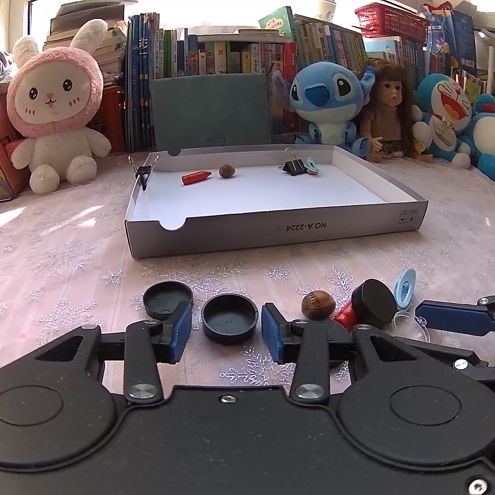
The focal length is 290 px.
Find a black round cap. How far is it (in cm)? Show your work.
Position in the image: (229, 318)
Endpoints: (229, 293), (229, 345)
Size in pixels = 345 - 293 = 52 px
Physical size ~ 3.1 cm
Depth = focal length * physical size / size in pixels = 290 * 3.1 / 52 = 17.3 cm
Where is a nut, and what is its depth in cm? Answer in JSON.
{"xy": [227, 170], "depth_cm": 37.9}
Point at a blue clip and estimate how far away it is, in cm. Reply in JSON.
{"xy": [405, 288], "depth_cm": 17.8}
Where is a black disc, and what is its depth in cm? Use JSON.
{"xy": [375, 307], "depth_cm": 15.6}
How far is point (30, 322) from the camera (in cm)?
16.0
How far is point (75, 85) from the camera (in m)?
0.338
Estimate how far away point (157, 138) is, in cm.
47.7
